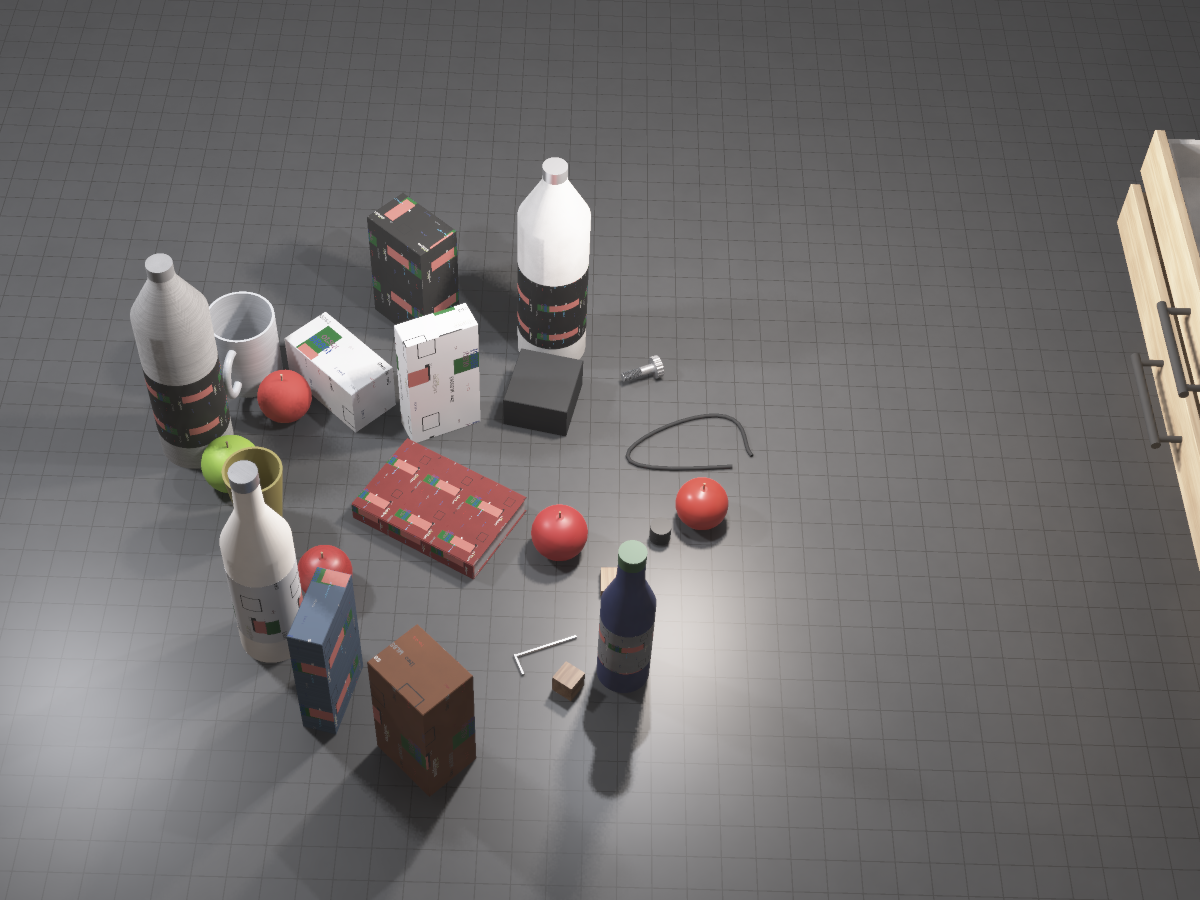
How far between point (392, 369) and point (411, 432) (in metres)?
0.081

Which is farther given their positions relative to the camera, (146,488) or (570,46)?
(570,46)

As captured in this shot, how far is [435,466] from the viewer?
218.3cm

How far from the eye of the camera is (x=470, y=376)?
218.9 centimetres

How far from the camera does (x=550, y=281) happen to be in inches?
86.39

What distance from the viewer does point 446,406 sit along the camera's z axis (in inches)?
87.08

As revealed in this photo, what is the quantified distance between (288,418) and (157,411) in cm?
16.5

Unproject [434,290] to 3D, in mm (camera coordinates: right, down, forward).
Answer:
(-208, -201, 2275)

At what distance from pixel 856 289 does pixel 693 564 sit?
20.18 inches

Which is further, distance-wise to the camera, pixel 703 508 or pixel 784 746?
pixel 703 508

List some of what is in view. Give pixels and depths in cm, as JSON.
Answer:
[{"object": "box", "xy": [341, 371], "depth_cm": 221.2}]

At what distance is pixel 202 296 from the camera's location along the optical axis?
6.743ft

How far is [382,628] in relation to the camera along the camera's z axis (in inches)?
81.45

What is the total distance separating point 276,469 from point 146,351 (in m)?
0.200

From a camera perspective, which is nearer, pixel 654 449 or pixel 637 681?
pixel 637 681

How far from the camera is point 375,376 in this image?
7.248 feet

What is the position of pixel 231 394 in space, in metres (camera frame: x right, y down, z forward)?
(-0.452, -0.068, 2.219)

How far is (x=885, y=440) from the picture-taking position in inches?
89.31
